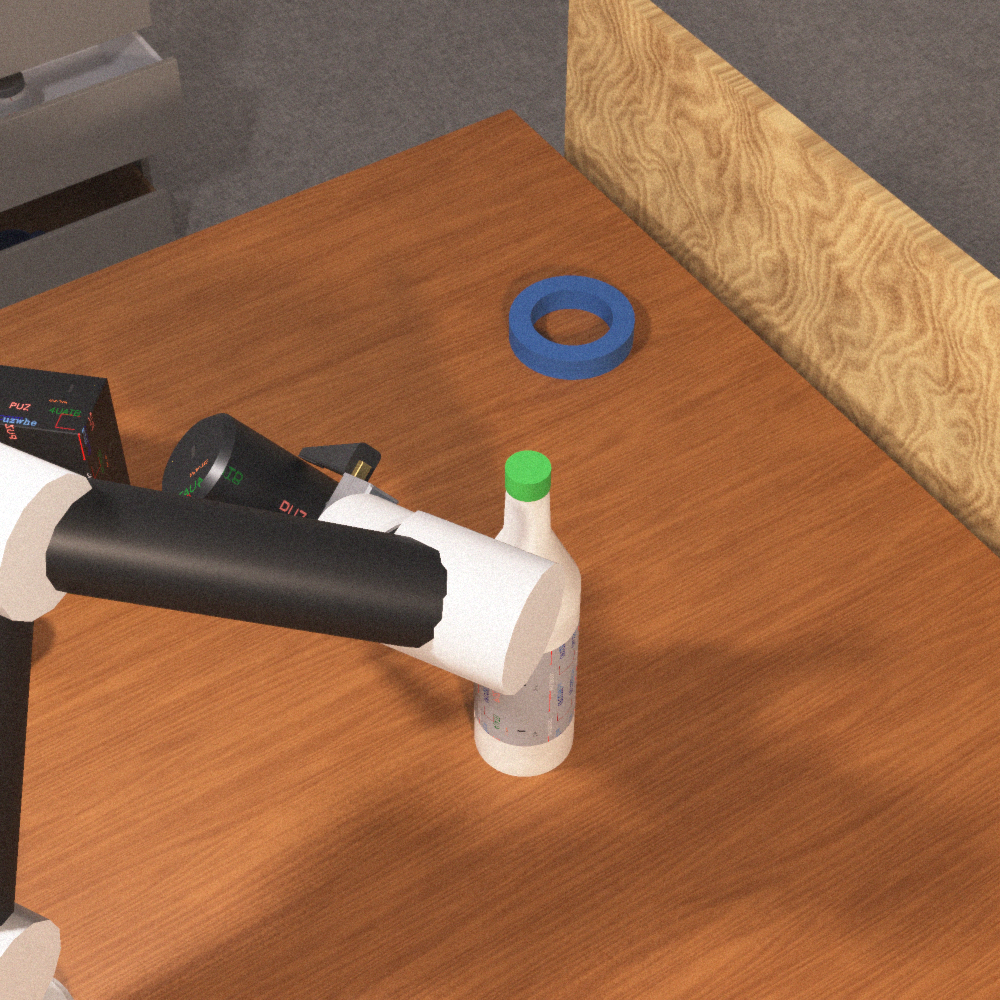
**Guess how far the spot at pixel x=511, y=316 is from the lens. Measure in m. No need to be exact. Digits only.**
1.7

**What is the distance between the camera and the spot at pixel x=543, y=718 (m)? No need to be exact. Digits only.**
1.3

**Please verify whether the lens is less than 0.7 m from the spot at pixel x=542, y=674. Yes or no?**
no

**For the spot at pixel x=387, y=979 and the spot at pixel x=156, y=361, which is farther from the camera?**
spot at pixel x=156, y=361

